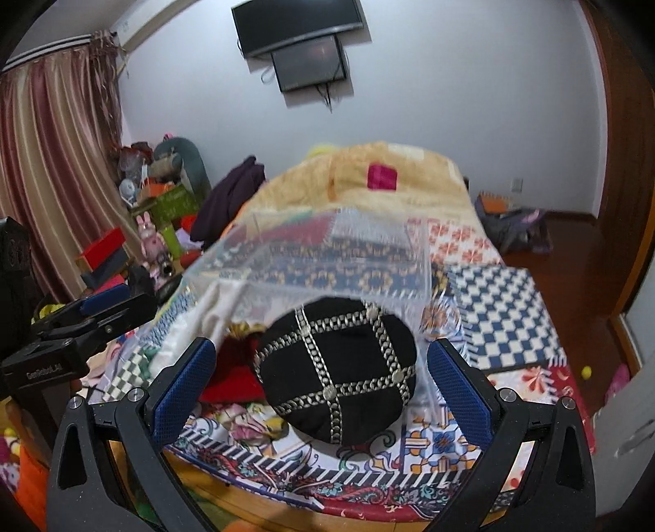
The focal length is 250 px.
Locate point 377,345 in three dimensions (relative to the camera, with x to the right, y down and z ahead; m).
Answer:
(0.038, 0.049, 0.159)

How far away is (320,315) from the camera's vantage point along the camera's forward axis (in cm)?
17.7

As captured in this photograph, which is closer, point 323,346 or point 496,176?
point 323,346

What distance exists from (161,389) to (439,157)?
872mm

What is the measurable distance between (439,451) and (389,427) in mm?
47

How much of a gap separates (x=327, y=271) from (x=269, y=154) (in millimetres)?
1450

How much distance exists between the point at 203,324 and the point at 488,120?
167.6cm

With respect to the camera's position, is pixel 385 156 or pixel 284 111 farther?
pixel 284 111

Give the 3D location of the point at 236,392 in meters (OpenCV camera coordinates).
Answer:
(-0.071, 0.103, 0.190)

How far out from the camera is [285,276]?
35.5 centimetres

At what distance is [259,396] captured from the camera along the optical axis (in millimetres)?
185

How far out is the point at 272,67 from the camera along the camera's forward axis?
1144 millimetres

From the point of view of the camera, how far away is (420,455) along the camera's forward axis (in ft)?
0.466

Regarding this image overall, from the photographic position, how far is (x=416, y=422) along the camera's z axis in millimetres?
166

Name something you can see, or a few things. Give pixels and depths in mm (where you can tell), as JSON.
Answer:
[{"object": "cream plush blanket", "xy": [369, 172], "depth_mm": 679}, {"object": "curtain", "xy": [49, 164]}]

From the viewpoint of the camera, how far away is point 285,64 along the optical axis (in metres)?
1.069

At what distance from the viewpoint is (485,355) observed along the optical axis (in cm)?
20.0

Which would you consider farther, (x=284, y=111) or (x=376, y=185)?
(x=284, y=111)
